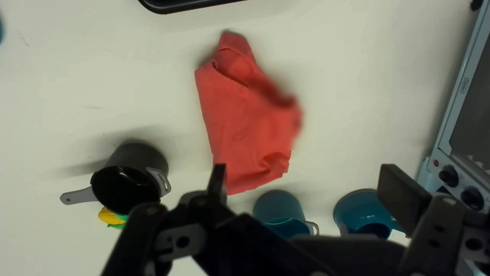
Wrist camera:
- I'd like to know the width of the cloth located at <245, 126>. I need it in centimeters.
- 15.1 cm
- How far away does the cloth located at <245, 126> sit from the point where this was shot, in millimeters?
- 428 mm
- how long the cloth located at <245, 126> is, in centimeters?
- 24.4 cm
